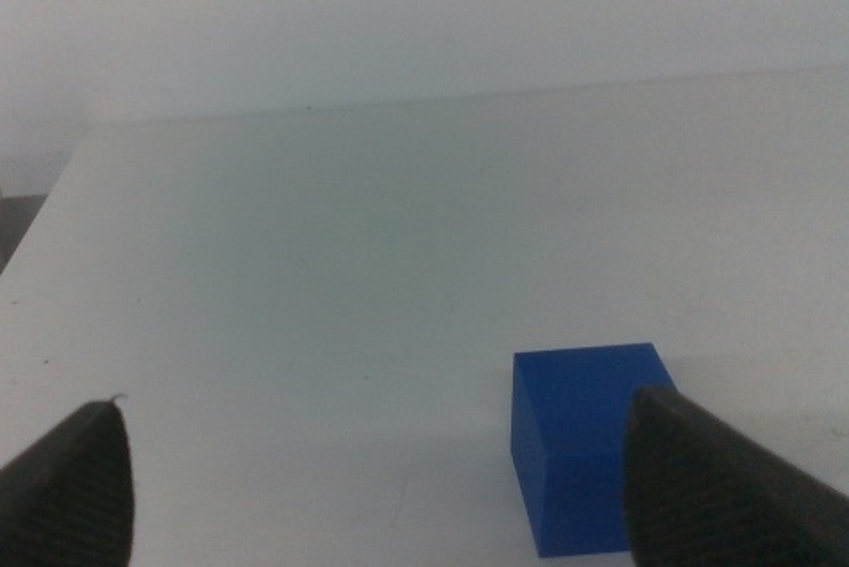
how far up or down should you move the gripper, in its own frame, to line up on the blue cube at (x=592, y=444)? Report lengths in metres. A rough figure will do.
0.08 meters down
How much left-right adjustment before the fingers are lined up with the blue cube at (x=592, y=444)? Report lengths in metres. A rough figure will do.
0.07 meters to the right
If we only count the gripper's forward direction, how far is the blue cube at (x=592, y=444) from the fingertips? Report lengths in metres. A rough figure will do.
0.11 meters
